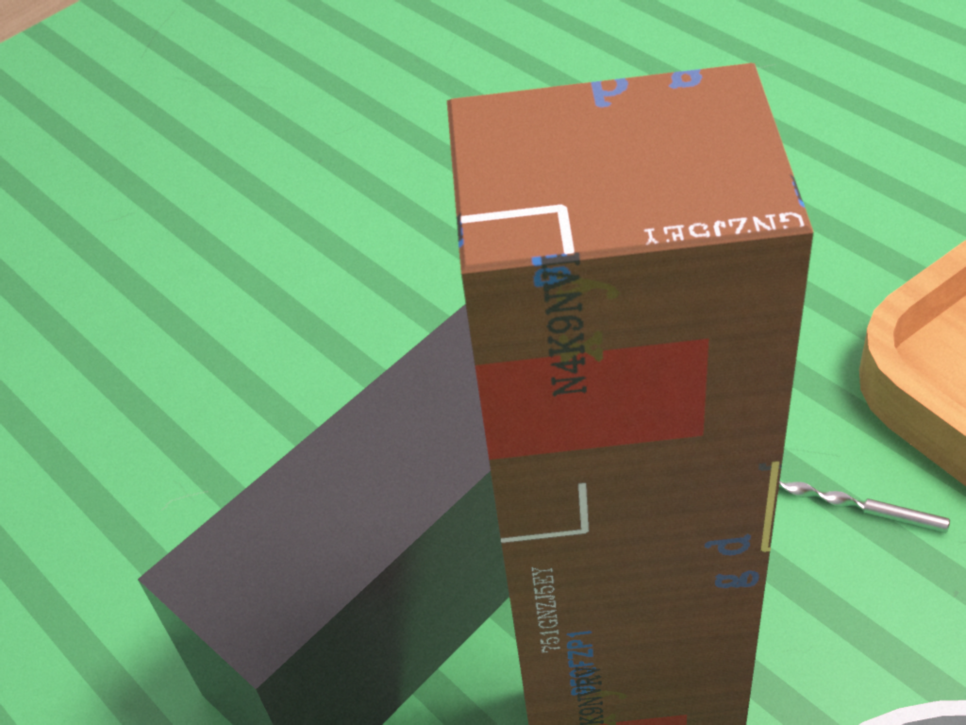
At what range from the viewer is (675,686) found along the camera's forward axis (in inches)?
10.86

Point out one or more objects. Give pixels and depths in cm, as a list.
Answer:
- box (633, 379): 19.8 cm

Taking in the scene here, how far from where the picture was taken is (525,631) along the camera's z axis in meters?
0.25

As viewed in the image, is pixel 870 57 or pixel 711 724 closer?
pixel 711 724

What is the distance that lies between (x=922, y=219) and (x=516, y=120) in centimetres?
30.3

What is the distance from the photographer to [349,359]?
0.44 metres

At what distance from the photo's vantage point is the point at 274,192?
50.3 cm

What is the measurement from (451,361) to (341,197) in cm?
16.3

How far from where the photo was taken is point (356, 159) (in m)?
0.51

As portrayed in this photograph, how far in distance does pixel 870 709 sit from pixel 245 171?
12.21 inches

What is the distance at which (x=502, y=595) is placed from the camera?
371 mm

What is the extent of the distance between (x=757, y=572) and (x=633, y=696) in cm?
5.1

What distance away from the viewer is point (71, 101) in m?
0.56

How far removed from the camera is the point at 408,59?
1.810 feet

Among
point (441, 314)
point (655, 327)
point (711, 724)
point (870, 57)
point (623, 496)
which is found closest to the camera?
point (655, 327)

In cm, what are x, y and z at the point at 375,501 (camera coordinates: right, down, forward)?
(-2.7, 3.5, 32.5)

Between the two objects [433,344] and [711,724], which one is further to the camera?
[433,344]

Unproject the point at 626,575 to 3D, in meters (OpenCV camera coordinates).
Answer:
(0.027, 0.040, 0.241)
